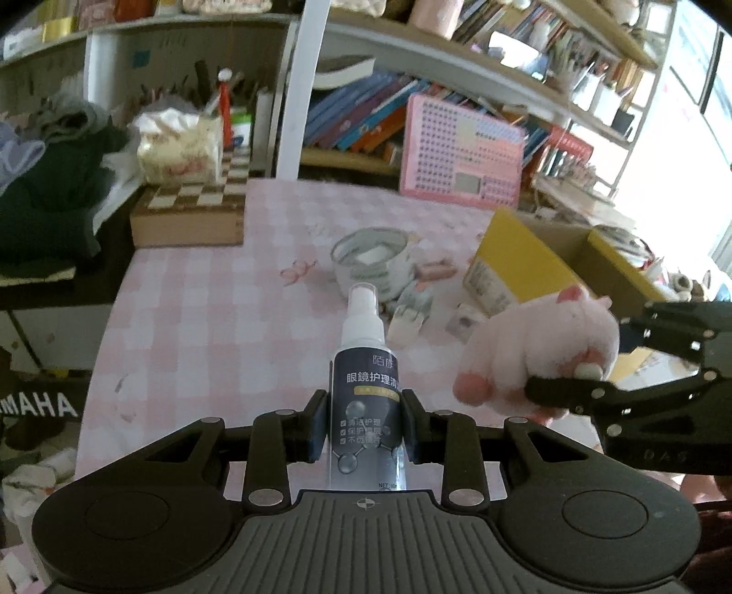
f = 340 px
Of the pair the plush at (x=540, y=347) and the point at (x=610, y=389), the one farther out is the plush at (x=540, y=347).
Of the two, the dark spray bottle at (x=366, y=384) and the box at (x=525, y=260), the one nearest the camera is the dark spray bottle.
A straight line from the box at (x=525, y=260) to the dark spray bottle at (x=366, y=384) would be 11.3 in long.
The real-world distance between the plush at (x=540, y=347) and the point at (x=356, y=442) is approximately 4.3 in.
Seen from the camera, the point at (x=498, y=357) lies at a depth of 7.3 in.
